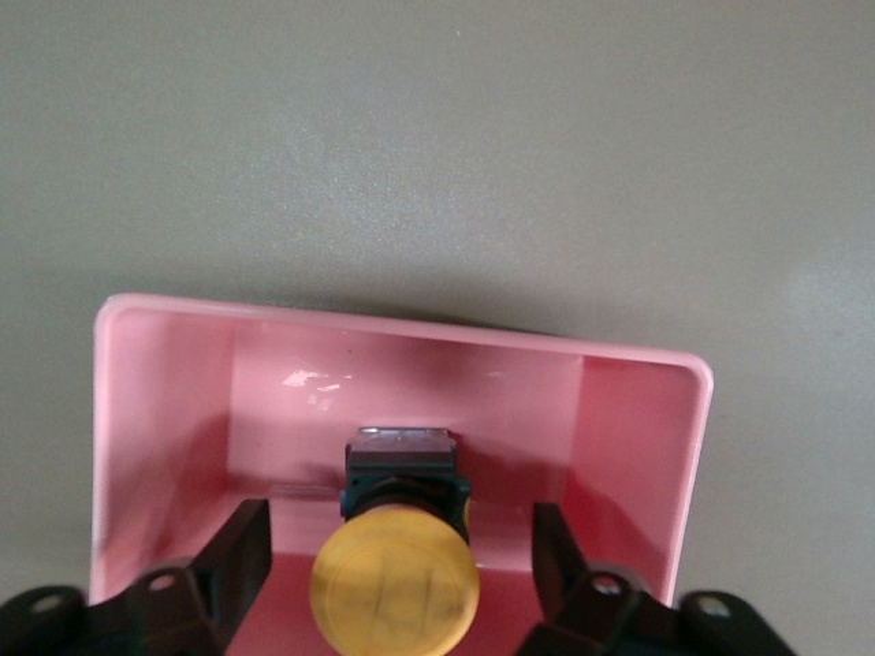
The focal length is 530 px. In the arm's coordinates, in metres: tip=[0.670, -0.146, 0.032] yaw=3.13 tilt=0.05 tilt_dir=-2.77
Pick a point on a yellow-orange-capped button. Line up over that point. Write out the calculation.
Yellow-orange-capped button: pixel (395, 584)
Where the gripper would land: (406, 522)
Error right in the picture: about -0.002 m
Error up in the picture: about 0.006 m (measured parallel to the ground, though from here the point appears below the landing spot)
Picture right, in the arm's axes = (cos(yaw), sin(yaw)) = (cos(3.13), sin(3.13)) = (-1.000, 0.012)
Picture up, in the arm's axes = (-sin(yaw), cos(yaw)) = (-0.012, -1.000)
Move = error right * picture right + error up * picture up = -0.002 * (-1.000, 0.012) + 0.006 * (-0.012, -1.000) = (0.002, -0.006) m
Target = tip + move = (0.670, -0.146) + (0.002, -0.006) = (0.672, -0.152) m
Length of the move = sqrt(0.002^2 + (-0.006)^2) = 0.006 m
Lined up already (within 0.02 m)? 0.006 < 0.02, so yes
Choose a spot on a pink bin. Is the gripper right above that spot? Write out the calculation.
Pink bin: pixel (617, 412)
Where the gripper would land: (406, 522)
Error right in the picture: about 0.069 m
Error up in the picture: about 0.032 m
Picture right, in the arm's axes = (cos(yaw), sin(yaw)) = (cos(3.13), sin(3.13)) = (-1.000, 0.012)
Picture up, in the arm's axes = (-sin(yaw), cos(yaw)) = (-0.012, -1.000)
Move = error right * picture right + error up * picture up = 0.069 * (-1.000, 0.012) + 0.032 * (-0.012, -1.000) = (-0.069, -0.031) m
Target = tip + move = (0.670, -0.146) + (-0.069, -0.031) = (0.601, -0.177) m
Length of the move = sqrt((-0.069)^2 + (-0.031)^2) = 0.076 m
Lined up (within 0.02 m)? 0.076 >= 0.02, so no
